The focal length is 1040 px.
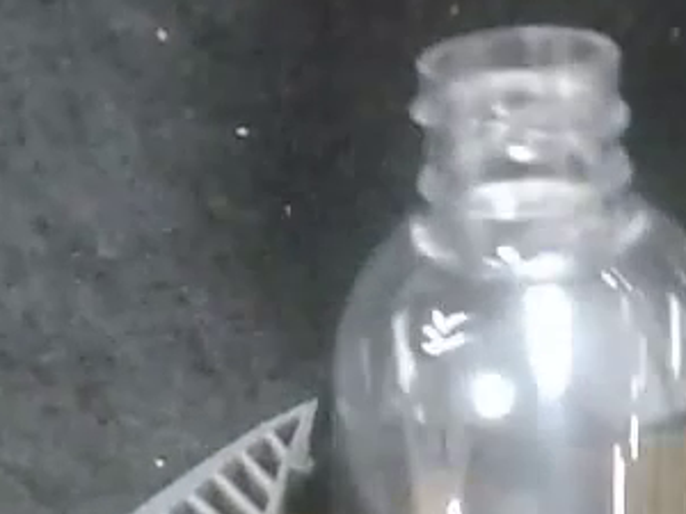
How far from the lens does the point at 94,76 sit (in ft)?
0.39

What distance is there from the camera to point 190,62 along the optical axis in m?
0.12

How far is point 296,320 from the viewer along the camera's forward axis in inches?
5.12

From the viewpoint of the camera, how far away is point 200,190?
12.4cm

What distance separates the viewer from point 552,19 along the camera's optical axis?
0.11m

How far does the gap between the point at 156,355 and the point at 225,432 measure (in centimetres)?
1.4

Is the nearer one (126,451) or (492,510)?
(492,510)

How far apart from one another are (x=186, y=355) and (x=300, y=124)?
1.32 inches

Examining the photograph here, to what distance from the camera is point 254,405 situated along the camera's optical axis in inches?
5.31

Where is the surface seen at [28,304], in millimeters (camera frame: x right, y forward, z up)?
(-38, 131, -6)

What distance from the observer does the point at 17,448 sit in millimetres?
140

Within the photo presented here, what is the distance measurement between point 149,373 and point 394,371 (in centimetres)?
4.1

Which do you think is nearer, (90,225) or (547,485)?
(547,485)

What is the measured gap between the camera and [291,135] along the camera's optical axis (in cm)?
12.1

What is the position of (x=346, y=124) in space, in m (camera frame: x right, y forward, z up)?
(0.000, 0.120, 0.015)

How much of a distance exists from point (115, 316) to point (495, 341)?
52mm

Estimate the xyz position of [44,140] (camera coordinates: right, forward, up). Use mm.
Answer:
(-34, 123, 13)

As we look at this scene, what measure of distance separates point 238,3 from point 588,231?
4.6cm

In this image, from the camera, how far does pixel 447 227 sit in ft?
0.34

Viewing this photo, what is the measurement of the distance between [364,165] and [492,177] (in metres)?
0.02
